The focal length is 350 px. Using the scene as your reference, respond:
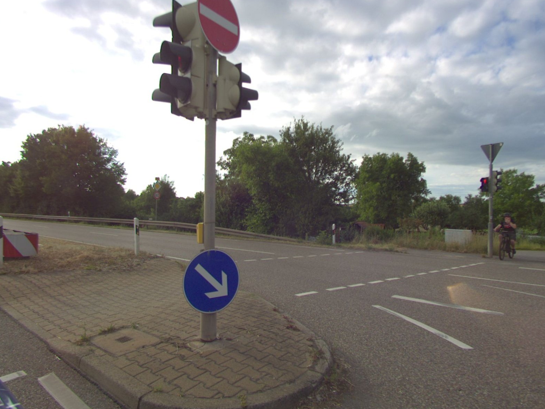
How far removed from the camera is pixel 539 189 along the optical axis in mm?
53390

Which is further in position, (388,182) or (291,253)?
(388,182)

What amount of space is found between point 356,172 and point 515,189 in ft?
152

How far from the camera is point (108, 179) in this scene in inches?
1687

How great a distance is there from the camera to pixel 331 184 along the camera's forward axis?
895 inches

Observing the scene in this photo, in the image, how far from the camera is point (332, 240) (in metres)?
34.2

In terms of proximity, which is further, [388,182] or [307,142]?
[388,182]

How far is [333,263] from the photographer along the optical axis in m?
10.8

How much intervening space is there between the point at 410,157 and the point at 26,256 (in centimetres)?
5497

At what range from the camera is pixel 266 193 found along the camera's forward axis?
22.0 metres

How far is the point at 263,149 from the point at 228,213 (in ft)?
18.3

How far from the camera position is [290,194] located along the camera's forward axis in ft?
69.2

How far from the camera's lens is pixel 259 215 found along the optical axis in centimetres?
2370

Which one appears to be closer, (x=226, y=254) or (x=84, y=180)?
(x=226, y=254)

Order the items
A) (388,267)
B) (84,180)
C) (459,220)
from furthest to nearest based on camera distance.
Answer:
(459,220)
(84,180)
(388,267)

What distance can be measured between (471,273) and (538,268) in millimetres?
3580

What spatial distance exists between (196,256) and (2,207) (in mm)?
73028

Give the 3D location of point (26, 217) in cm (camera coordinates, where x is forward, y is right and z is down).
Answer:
(4653, -3395, 172)

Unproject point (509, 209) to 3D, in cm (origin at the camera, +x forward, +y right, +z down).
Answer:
(5568, 3697, 80)

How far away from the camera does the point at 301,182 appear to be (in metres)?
21.1

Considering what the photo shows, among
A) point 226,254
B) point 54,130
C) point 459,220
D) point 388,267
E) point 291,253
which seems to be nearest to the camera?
point 388,267

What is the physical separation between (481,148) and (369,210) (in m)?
39.1

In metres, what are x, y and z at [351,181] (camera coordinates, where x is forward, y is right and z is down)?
(20.94, 4.74, -1.33)
